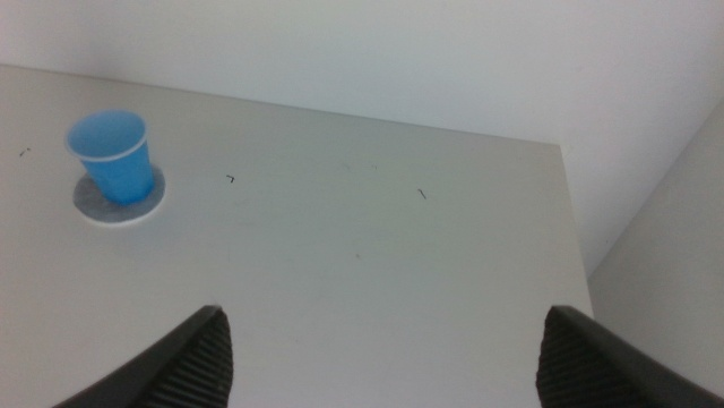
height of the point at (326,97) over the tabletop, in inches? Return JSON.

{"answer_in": 0.9}

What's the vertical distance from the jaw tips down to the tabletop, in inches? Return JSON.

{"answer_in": 11.7}

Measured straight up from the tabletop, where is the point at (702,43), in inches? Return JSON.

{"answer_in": 6.1}

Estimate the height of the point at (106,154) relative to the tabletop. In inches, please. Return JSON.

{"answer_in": 2.7}

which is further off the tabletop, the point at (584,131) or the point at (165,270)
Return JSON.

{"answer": "point at (584,131)"}

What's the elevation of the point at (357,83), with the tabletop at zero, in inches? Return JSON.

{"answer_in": 1.9}

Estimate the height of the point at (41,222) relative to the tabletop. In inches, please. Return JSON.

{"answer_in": 0.0}

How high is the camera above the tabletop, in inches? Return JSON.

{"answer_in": 16.0}

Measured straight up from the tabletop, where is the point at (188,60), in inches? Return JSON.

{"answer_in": 1.8}

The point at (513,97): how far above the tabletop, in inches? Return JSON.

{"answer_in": 2.3}

